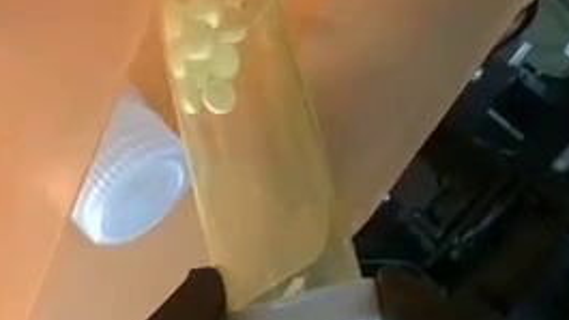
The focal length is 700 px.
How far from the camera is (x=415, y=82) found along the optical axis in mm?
295

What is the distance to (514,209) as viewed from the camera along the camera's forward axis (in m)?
0.359

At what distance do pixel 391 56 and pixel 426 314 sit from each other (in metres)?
0.220

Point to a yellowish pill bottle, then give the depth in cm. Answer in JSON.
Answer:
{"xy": [250, 140], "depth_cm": 11.6}

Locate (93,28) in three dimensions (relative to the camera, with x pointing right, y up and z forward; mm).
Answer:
(-34, 23, 119)

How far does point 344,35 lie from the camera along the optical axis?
0.968 ft

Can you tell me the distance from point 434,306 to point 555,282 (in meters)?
0.269

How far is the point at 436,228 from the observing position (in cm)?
38.1

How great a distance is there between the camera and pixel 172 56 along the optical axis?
12.0 cm

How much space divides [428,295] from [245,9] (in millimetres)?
60

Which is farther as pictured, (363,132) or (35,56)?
(363,132)

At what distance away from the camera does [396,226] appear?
0.396 m

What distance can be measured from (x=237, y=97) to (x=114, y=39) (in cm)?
2.3

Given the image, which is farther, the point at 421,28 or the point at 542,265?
the point at 542,265

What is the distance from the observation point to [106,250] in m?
0.160

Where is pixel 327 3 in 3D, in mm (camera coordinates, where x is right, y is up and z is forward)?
(17, 63, 283)

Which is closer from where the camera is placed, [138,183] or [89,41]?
[89,41]

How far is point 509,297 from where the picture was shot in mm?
344
